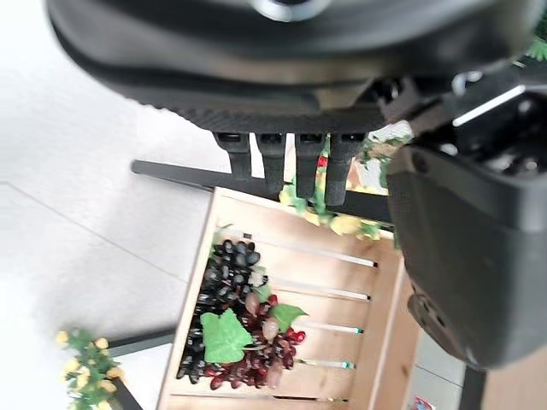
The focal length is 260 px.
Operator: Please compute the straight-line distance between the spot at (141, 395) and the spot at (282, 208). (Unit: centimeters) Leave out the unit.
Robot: 72.2
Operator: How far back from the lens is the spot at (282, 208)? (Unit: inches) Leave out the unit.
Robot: 12.3
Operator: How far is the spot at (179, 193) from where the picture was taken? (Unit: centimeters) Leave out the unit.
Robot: 69.4
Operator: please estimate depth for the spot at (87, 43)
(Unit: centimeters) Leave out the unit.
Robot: 4.8
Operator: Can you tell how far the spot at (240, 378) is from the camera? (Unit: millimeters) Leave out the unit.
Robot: 367
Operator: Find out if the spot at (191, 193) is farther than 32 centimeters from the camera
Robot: yes
